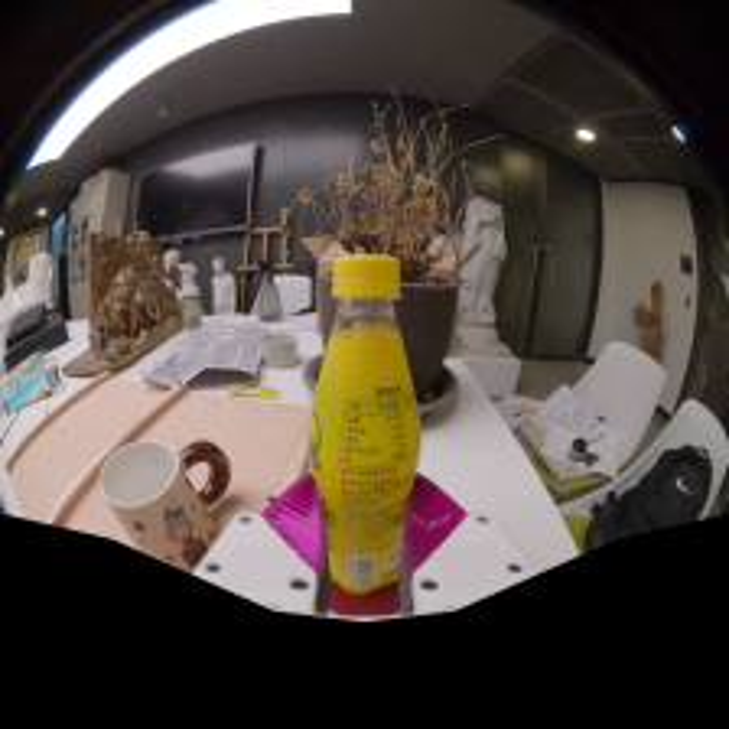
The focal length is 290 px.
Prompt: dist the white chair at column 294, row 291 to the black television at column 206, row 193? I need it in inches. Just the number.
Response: 62.4

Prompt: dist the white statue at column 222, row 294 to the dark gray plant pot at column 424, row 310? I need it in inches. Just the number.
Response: 89.2

